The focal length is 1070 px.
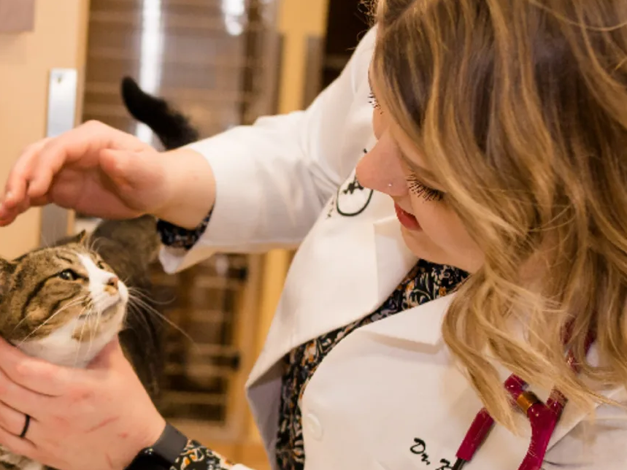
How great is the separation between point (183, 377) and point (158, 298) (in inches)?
71.8

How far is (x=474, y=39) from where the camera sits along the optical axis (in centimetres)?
65

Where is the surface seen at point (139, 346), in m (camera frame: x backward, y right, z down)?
(-1.20, -0.19, 0.12)

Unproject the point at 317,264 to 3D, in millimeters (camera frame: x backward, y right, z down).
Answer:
(-1040, 4, 29)

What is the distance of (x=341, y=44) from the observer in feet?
12.0

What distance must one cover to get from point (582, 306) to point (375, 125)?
21 centimetres

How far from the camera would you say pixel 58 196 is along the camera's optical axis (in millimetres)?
1094

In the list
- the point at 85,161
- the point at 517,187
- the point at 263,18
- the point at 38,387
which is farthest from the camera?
the point at 263,18

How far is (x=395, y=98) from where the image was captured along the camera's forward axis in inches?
26.9

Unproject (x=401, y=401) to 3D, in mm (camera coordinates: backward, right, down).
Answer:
(-881, 73, 138)

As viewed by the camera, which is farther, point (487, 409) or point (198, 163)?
point (198, 163)

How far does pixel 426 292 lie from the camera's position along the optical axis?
97 cm

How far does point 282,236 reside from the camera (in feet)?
4.05

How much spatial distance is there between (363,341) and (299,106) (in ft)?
7.43

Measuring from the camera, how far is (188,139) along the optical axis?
1362 millimetres

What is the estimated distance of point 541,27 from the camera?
24.9 inches

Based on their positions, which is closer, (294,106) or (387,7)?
(387,7)

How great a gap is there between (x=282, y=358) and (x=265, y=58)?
212cm

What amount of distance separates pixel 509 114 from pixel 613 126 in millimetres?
63

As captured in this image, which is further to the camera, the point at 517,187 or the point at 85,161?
the point at 85,161

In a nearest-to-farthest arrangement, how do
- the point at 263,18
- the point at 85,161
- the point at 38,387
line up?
the point at 38,387 → the point at 85,161 → the point at 263,18

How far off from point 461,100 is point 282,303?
50 centimetres

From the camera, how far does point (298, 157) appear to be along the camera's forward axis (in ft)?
3.97
